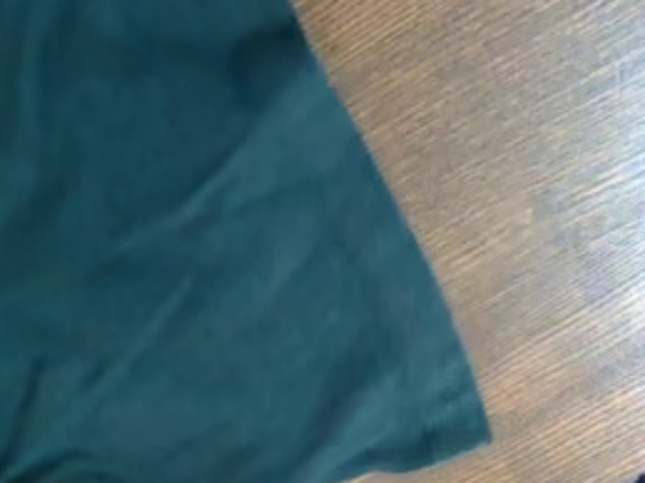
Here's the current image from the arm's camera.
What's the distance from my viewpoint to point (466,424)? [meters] 0.321
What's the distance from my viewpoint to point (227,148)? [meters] 0.291
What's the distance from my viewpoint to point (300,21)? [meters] 0.276
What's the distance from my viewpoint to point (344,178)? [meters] 0.293
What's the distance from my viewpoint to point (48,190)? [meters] 0.298
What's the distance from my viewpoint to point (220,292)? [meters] 0.308
